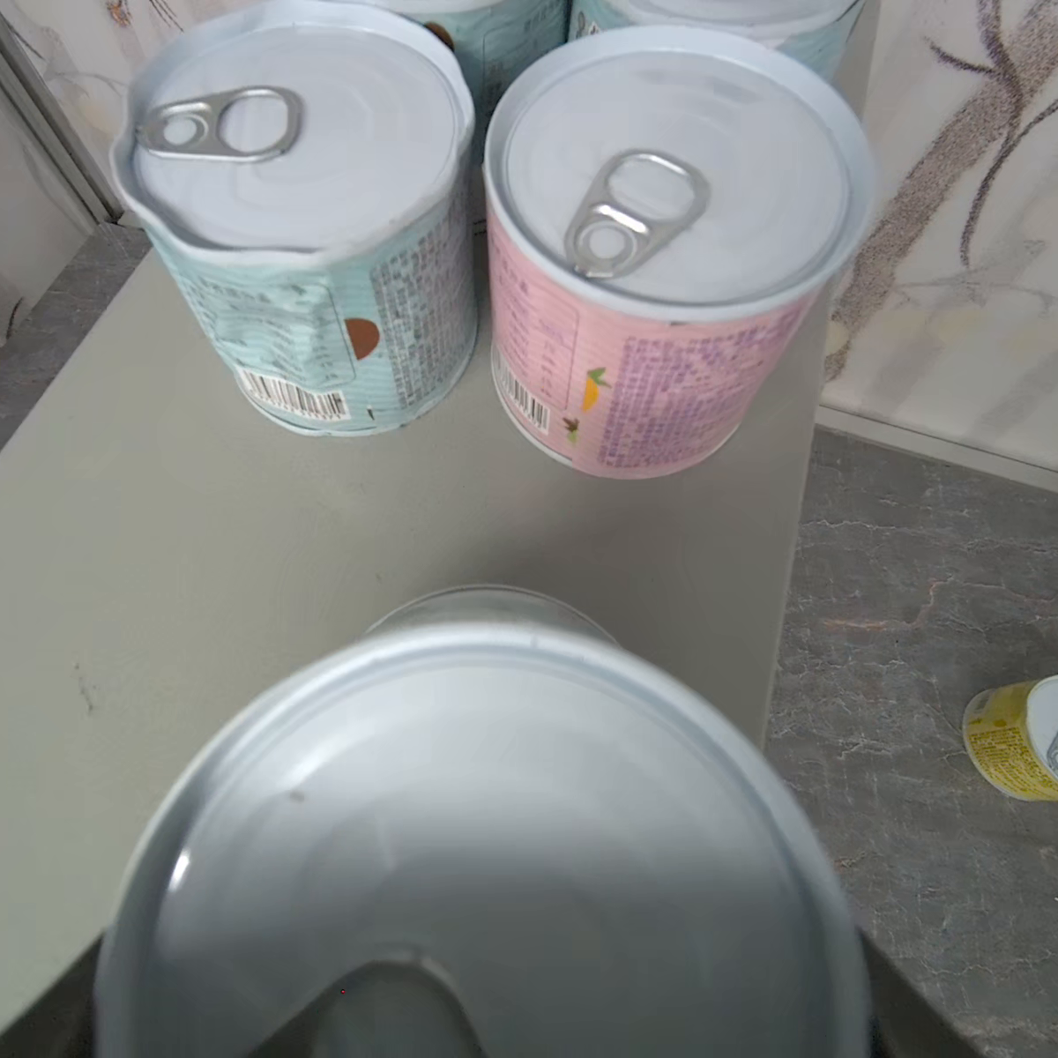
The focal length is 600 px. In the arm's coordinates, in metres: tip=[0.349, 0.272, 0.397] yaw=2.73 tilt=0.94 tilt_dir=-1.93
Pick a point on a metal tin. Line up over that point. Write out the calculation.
Metal tin: at (303, 214)
Where the gripper would land: (486, 845)
Offset right in the image: about -0.032 m
Offset up in the image: about 0.104 m
Image right, in the arm's axes = (cos(yaw), sin(yaw)) = (cos(2.73), sin(2.73)) = (-0.916, 0.400)
Image up, in the arm's axes = (-sin(yaw), cos(yaw)) = (-0.400, -0.916)
Move = offset right * image right + offset up * image up = -0.032 * (-0.916, 0.400) + 0.104 * (-0.400, -0.916) = (-0.012, -0.108) m
New position = tip + move = (0.349, 0.272) + (-0.012, -0.108) = (0.337, 0.164) m
Length of the move = sqrt((-0.012)^2 + (-0.108)^2) = 0.109 m
Lined up to begin with (within 0.02 m)? 0.109 >= 0.02, so no
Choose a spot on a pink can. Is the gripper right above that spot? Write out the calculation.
Pink can: at (680, 170)
Where the gripper would land: (486, 845)
Offset right in the image: about 0.043 m
Offset up in the image: about 0.112 m
Image right, in the arm's axes = (cos(yaw), sin(yaw)) = (cos(2.73), sin(2.73)) = (-0.916, 0.400)
Image up, in the arm's axes = (-sin(yaw), cos(yaw)) = (-0.400, -0.916)
Move = offset right * image right + offset up * image up = 0.043 * (-0.916, 0.400) + 0.112 * (-0.400, -0.916) = (-0.084, -0.085) m
New position = tip + move = (0.349, 0.272) + (-0.084, -0.085) = (0.265, 0.187) m
Length of the move = sqrt((-0.084)^2 + (-0.085)^2) = 0.120 m
Lined up (within 0.02 m)? 0.120 >= 0.02, so no
